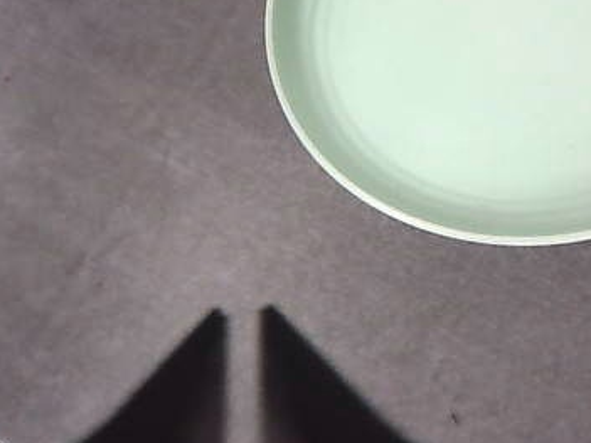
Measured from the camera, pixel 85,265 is 34.8 centimeters away.
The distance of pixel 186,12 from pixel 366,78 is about 9.9 centimeters.
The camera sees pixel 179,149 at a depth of 34.8 centimeters.
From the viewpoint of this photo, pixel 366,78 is 33.0 centimeters away.
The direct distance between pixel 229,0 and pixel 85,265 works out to 14.3 centimeters.
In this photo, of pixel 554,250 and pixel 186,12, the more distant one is pixel 186,12.
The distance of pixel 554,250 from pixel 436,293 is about 4.6 centimeters.
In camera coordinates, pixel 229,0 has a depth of 35.7 centimeters.
